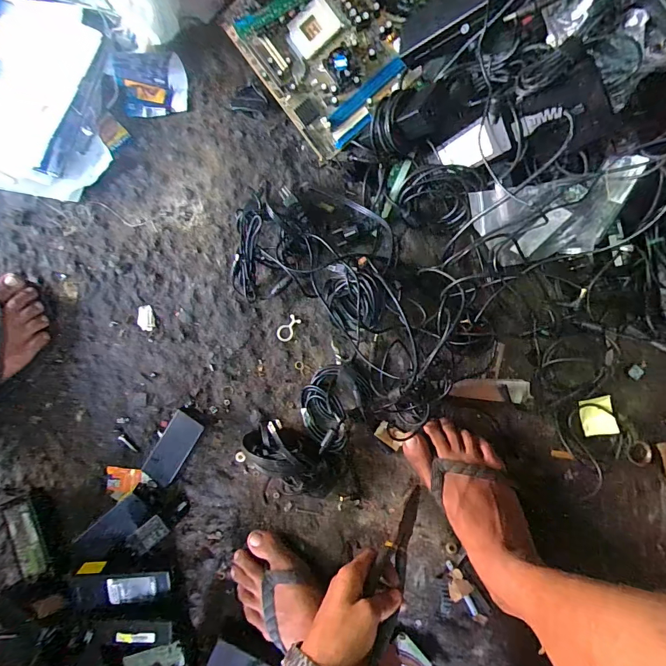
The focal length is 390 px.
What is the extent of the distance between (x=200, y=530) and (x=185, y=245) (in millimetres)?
408

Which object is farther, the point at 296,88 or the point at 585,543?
the point at 296,88

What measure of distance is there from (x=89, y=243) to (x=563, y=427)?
2.372ft

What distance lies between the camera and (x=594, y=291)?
1.658ft

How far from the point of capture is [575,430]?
1.684 ft

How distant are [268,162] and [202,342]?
282 millimetres

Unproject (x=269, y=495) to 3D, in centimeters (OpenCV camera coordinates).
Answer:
(-8.6, 22.1, 53.5)

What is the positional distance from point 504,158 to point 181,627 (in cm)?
73.1

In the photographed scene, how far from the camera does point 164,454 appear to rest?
0.55 metres

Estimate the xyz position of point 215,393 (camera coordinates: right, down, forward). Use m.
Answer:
(-0.169, 0.087, 0.569)

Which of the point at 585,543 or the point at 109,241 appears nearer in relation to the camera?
the point at 585,543

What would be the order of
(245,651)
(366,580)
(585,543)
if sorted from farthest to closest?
(245,651), (585,543), (366,580)

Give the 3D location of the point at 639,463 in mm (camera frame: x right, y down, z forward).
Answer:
(394, 168, 506)

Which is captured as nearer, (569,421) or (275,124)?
(569,421)

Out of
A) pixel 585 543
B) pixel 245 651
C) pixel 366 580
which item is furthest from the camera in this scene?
pixel 245 651

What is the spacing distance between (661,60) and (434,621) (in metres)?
0.68

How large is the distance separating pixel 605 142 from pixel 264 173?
43.1 centimetres

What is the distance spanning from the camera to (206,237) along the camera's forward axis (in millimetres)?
583

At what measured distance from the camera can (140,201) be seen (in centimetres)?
59.3

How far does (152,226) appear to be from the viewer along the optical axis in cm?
59.4

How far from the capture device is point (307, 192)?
0.57 m

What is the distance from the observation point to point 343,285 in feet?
1.68

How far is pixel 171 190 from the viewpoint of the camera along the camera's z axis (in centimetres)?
59.5
